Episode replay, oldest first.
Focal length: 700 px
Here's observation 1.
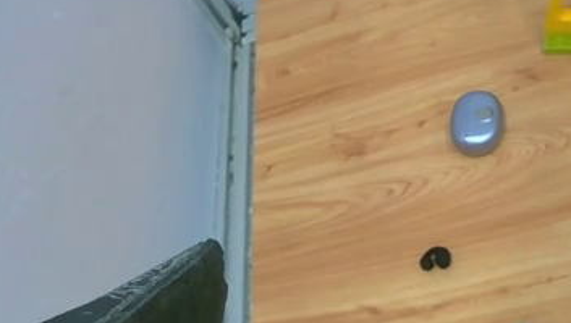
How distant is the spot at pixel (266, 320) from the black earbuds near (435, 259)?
0.160 metres
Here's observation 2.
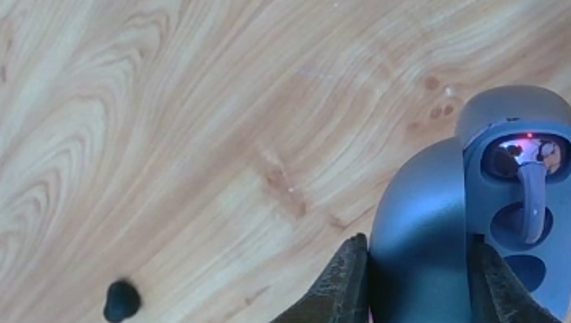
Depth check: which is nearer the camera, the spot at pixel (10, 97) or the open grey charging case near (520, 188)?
the open grey charging case near (520, 188)
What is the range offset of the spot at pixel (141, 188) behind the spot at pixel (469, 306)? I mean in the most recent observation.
0.251 metres
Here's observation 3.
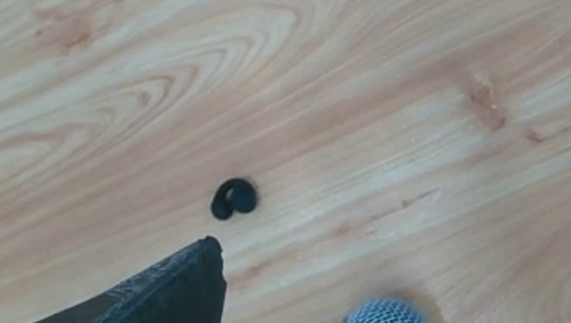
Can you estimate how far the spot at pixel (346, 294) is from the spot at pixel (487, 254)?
0.079 metres
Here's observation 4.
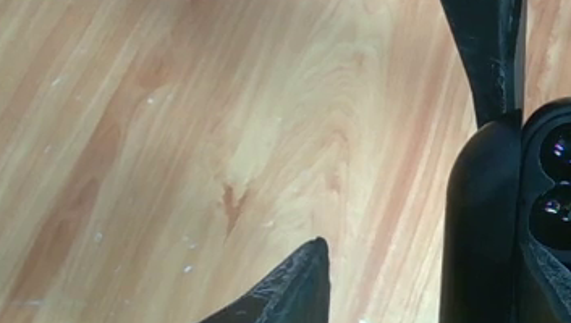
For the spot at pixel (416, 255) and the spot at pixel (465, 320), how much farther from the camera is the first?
0.224 metres
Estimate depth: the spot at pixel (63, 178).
0.331 metres
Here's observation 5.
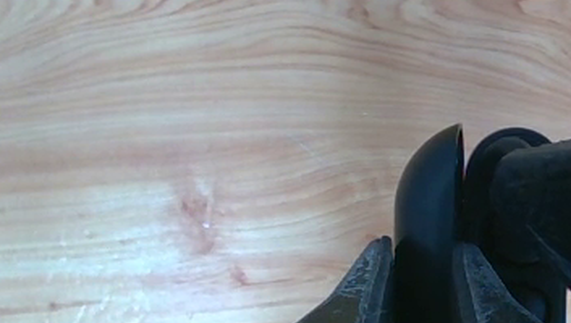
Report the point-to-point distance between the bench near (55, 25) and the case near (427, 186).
0.219 metres
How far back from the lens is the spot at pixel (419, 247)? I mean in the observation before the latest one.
0.364 metres
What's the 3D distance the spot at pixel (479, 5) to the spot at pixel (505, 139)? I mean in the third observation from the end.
0.076 metres
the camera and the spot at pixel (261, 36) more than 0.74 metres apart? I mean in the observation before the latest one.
no
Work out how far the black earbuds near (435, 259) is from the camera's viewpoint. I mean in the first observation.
0.583 metres
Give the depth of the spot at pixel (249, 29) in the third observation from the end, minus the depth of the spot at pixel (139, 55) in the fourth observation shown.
0.061 metres
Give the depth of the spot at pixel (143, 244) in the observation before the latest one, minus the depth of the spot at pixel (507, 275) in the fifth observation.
0.193 metres
